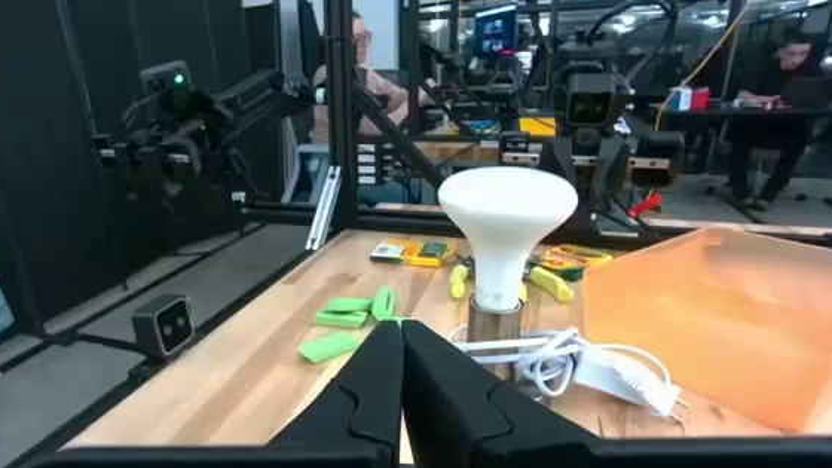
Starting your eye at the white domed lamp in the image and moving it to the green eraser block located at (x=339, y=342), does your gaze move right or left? Left
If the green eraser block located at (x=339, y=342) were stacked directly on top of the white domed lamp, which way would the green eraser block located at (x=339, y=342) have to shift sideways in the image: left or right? Right
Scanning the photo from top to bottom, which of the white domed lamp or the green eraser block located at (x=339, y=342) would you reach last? The green eraser block
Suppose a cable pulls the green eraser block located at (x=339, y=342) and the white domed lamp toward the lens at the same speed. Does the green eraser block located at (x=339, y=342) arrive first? No
